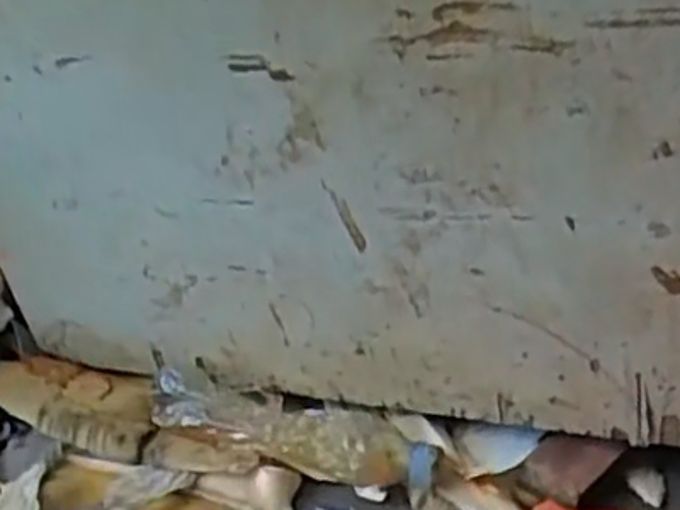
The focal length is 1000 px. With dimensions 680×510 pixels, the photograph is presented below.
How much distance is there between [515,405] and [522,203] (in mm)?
181

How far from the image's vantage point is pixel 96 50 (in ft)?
2.09

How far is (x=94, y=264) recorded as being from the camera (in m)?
0.77

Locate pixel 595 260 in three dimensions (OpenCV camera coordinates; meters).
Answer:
(0.157, 0.004, 0.611)

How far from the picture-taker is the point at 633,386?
0.66 metres

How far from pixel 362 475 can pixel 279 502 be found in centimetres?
6.9

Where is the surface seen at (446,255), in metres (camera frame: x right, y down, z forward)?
(0.069, 0.001, 0.646)

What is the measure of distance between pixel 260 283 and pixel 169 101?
0.493 ft

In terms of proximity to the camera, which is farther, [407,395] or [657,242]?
[407,395]

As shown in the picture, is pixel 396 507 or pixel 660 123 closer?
pixel 660 123

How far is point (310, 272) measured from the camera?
2.292 feet

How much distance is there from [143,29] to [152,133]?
0.08 meters

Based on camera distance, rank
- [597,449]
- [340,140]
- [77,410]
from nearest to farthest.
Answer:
[340,140] → [597,449] → [77,410]

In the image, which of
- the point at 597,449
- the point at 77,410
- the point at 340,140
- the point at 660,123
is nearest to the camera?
the point at 660,123

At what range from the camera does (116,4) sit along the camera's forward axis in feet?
2.00

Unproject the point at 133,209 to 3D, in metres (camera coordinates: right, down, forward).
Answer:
(-0.146, -0.032, 0.714)

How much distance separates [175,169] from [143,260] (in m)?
0.10

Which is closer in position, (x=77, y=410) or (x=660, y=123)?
(x=660, y=123)

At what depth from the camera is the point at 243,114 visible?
0.62 metres

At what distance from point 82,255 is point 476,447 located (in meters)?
0.33

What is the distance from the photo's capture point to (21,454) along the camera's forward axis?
813 millimetres

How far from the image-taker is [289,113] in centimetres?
61.1

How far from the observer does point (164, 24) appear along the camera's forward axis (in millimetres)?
619
